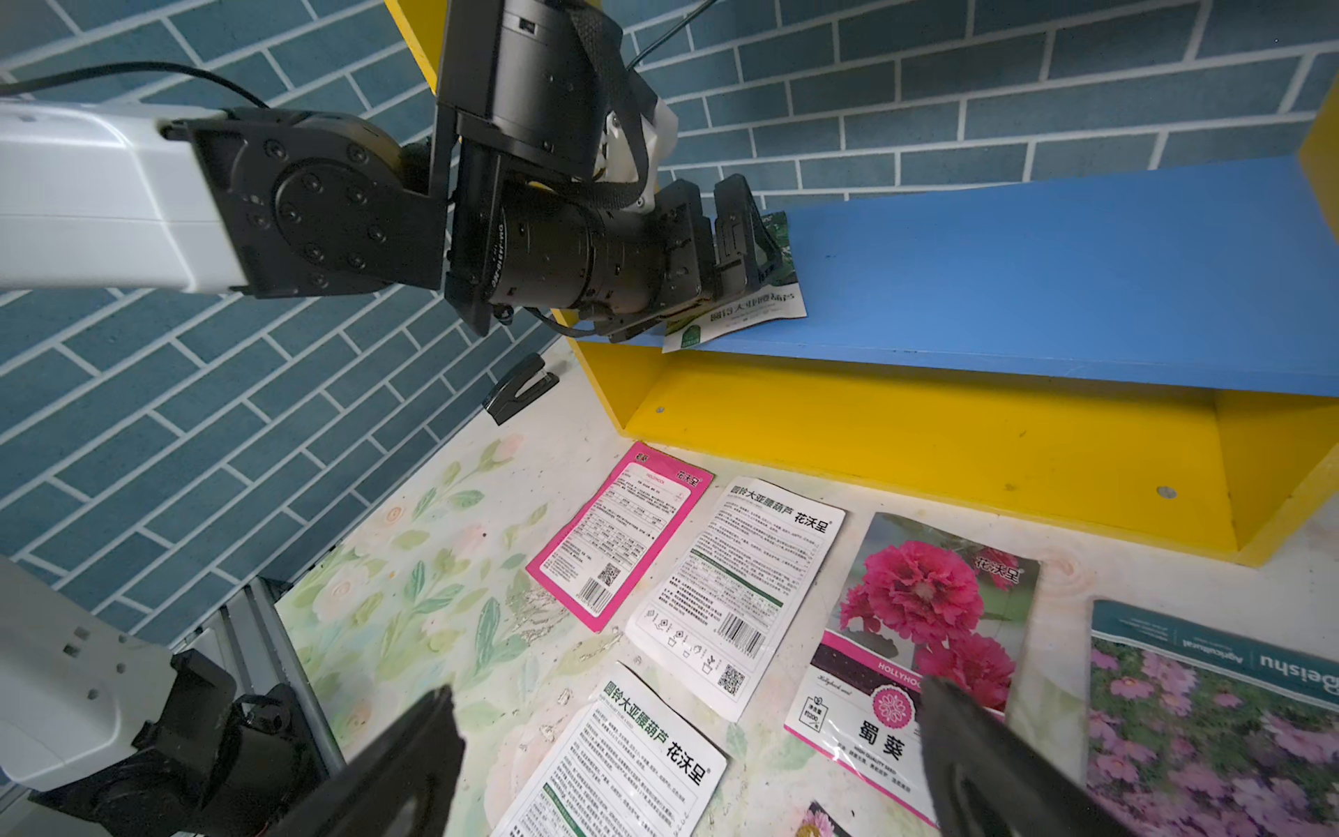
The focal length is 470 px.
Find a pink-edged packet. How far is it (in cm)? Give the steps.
Pixel: (602, 550)
Opposite edges: (561, 601), (684, 462)
Size in pixels = sqrt((684 - 561)^2 + (601 - 462)^2) = 186 px
Physical size: about 17.3 cm
Depth = focal length * physical size / size in pixels = 470 * 17.3 / 186 = 43.7 cm
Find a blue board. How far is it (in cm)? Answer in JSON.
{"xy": [1151, 277], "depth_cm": 27.6}
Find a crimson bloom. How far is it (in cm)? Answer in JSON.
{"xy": [973, 660], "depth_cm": 30.3}
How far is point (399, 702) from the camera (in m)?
0.416
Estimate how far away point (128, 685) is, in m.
0.287
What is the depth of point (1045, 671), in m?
0.289
